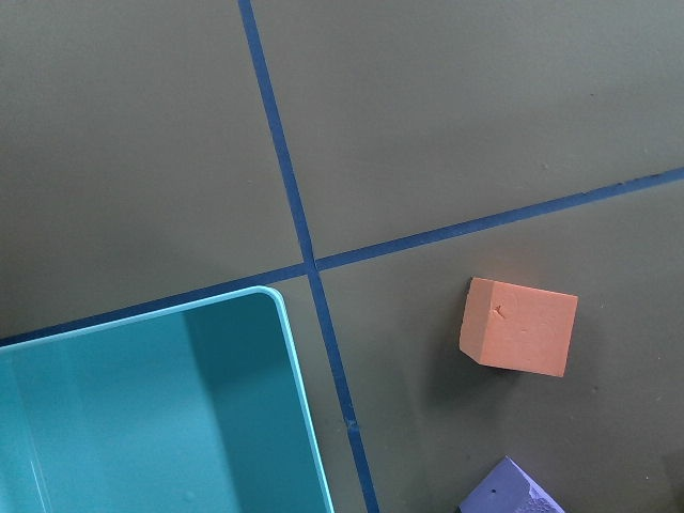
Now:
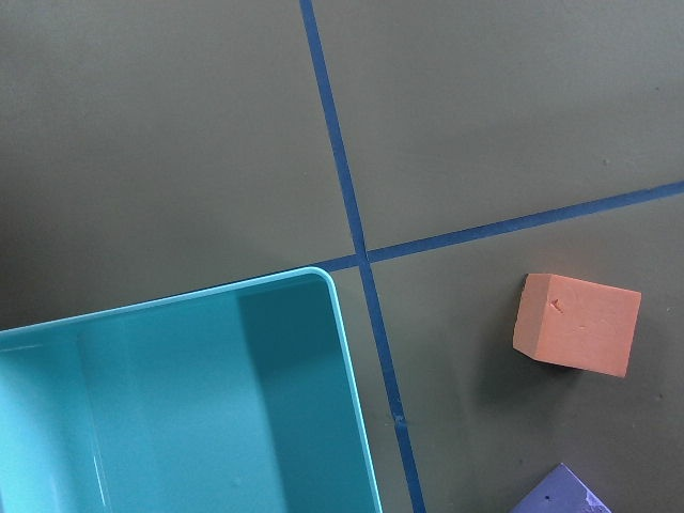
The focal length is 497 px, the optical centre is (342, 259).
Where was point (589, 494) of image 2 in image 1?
[532, 486]
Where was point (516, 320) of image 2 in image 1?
[462, 322]
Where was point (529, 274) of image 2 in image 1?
[474, 277]
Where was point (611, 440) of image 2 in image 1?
[552, 432]
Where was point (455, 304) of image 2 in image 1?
[404, 309]
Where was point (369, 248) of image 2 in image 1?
[317, 256]
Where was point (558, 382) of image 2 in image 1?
[502, 380]
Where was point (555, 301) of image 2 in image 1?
[498, 308]
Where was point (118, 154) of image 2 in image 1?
[48, 163]
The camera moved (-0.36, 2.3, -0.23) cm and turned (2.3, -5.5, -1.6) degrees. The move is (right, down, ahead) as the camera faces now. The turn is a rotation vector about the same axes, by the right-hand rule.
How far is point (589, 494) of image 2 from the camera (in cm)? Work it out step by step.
Match in image 1: (532, 486)
Lens distortion: small
Corrected for the turn = (532, 486) rotated by (-2.3, 5.5, 1.6) degrees = (586, 527)
Parallax in y = 527 - 494 = 33 px
Pixels from centre = 527 - 259 = 268 px
Depth = (focal length * move down - pixels from centre * move ahead) / parallax = (497 * 2.3 - 268 * (-0.23)) / 33 = (1143.1 - (-61.64)) / 33 = 1204.74 / 33 = 36.5 cm
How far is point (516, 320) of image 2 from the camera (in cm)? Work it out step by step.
Match in image 1: (462, 322)
Lens distortion: small
Corrected for the turn = (462, 322) rotated by (-2.3, 5.5, 1.6) degrees = (513, 349)
Parallax in y = 349 - 320 = 29 px
Pixels from centre = 349 - 259 = 90 px
Depth = (focal length * move down - pixels from centre * move ahead) / parallax = (497 * 2.3 - 90 * (-0.23)) / 29 = (1143.1 - (-20.7)) / 29 = 1163.8 / 29 = 40.1 cm
